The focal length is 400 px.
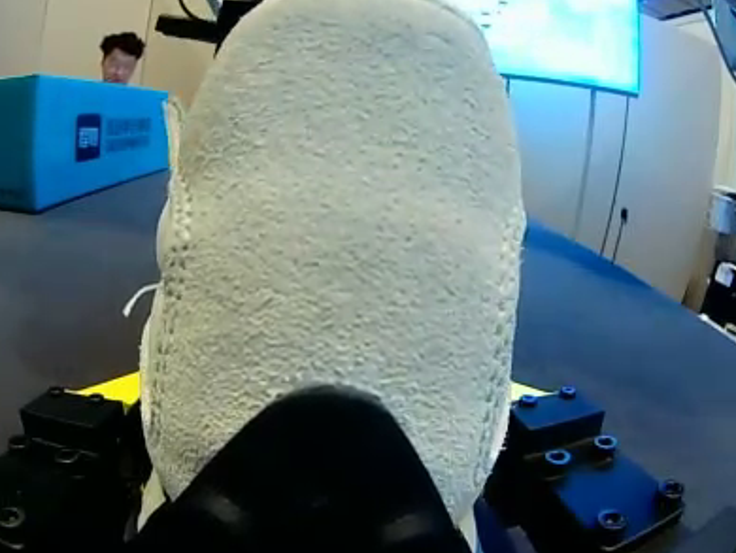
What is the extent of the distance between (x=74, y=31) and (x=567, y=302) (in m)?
2.795

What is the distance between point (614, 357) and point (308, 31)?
24.7 centimetres

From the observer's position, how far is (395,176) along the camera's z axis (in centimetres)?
5.6

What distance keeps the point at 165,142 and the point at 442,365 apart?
27.16 inches

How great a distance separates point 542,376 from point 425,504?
0.166 meters

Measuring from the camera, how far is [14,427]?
0.296 ft

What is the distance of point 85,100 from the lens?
338 millimetres

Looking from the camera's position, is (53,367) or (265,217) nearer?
(265,217)

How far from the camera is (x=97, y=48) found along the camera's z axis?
180.0 cm

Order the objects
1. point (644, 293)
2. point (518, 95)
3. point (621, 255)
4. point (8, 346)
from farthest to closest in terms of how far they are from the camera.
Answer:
point (621, 255) > point (518, 95) > point (644, 293) > point (8, 346)

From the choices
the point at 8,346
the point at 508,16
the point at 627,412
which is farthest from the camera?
the point at 508,16

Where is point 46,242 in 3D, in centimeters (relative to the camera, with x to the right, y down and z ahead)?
(-25.0, -1.8, 23.8)

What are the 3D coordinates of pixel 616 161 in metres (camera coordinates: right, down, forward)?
(1.515, -0.617, 1.991)

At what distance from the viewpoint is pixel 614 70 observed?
1.186 metres

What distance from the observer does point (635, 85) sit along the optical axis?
1.152 metres

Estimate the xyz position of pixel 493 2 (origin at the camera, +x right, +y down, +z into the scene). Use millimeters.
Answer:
(596, -1153, 1381)

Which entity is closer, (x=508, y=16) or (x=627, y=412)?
(x=627, y=412)

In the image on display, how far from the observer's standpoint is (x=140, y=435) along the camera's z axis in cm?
7.3

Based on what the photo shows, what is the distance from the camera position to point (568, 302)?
29.3 cm

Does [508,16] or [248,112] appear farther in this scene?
[508,16]

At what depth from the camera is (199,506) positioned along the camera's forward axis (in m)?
0.044

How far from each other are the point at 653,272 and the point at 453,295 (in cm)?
268.5

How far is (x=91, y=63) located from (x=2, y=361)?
2683mm
